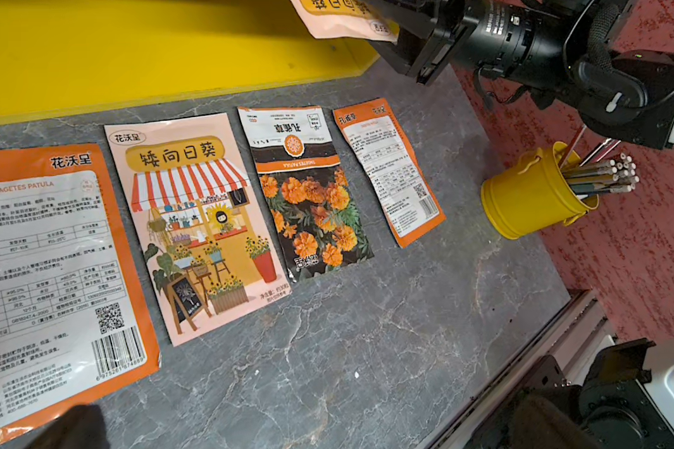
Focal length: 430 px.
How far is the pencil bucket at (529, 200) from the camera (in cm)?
56.2
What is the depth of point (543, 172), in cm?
55.6
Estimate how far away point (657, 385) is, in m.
0.350
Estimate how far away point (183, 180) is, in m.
0.368
